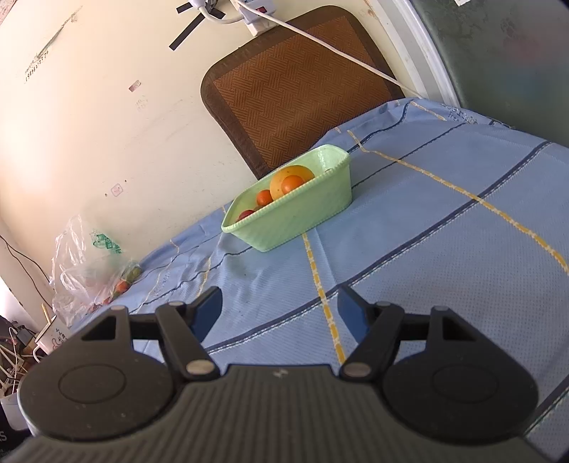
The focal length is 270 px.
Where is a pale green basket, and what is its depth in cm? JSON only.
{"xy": [326, 195], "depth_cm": 28.1}
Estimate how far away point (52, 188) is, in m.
0.560
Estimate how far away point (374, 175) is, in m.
0.325
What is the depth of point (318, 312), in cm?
19.0
